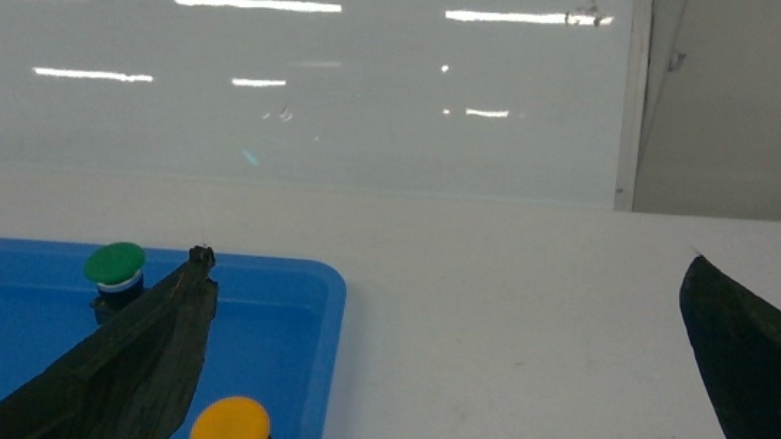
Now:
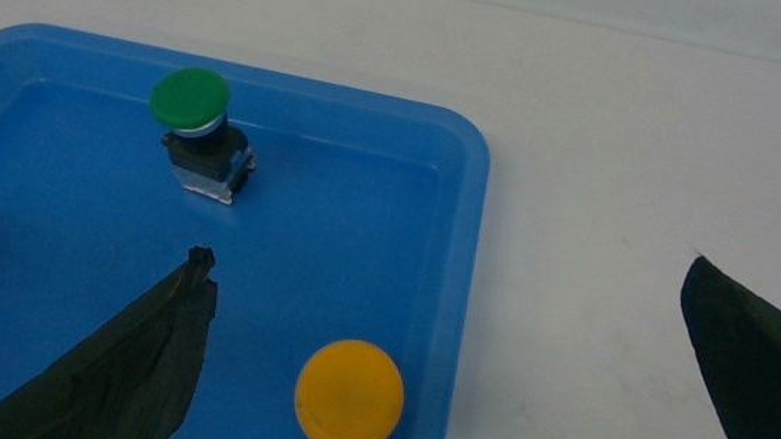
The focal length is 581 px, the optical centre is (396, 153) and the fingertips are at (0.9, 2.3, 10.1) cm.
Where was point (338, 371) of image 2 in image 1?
[222, 414]
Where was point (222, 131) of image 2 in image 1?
[139, 286]
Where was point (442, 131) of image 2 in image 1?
[310, 277]
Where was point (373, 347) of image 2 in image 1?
[248, 399]
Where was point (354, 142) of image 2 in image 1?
[244, 297]
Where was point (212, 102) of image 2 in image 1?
[132, 262]
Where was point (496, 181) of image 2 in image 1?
[356, 311]
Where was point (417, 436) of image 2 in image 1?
out of view
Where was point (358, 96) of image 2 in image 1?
[245, 259]
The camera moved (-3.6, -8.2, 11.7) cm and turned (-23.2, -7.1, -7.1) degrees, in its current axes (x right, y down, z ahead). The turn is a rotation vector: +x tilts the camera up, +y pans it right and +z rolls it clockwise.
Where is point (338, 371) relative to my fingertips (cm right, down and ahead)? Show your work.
Match in image 1: (222, 414)
Lens distortion: small
Without the rotation = (222, 414) rotated by (23.2, 7.1, 7.1) degrees = (296, 144)
Disparity in y = 144 - 371 = -227 px
Pixels from centre = 144 - 153 = -9 px
Depth = (focal length * move down - pixels from centre * move ahead) / disparity = (581 * (-8.2) - (-9) * 11.7) / (-227) = (-4764.2 - (-105.3)) / (-227) = -4658.9 / (-227) = 20.5 cm
Right of the camera = (x - centre x) * depth / focal length = (338 - 396) * 20.5 / 581 = -2.0 cm
Down from the camera = (y - centre y) * depth / focal length = (371 - 153) * 20.5 / 581 = 7.7 cm
Offset = (right, down, depth) - fingertips = (-2.0, 7.7, 20.5) - (0.9, 2.3, 10.1) = (-2.9, 5.4, 10.4) cm
Between the fingers? no
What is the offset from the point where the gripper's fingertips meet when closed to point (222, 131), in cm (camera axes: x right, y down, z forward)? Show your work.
Match in image 1: (139, 286)
Lens distortion: small
Without the rotation = (139, 286) rotated by (23.2, 7.1, 7.1) degrees = (222, 20)
Disparity in y = 20 - 131 = -111 px
Pixels from centre = 20 - 153 = -133 px
Depth = (focal length * move down - pixels from centre * move ahead) / disparity = (581 * (-8.2) - (-133) * 11.7) / (-111) = (-4764.2 - (-1556.1)) / (-111) = -3208.1 / (-111) = 28.9 cm
Right of the camera = (x - centre x) * depth / focal length = (222 - 396) * 28.9 / 581 = -8.7 cm
Down from the camera = (y - centre y) * depth / focal length = (131 - 153) * 28.9 / 581 = -1.1 cm
Offset = (right, down, depth) - fingertips = (-8.7, -1.1, 28.9) - (0.9, 2.3, 10.1) = (-9.6, -3.4, 18.8) cm
Between the fingers? no
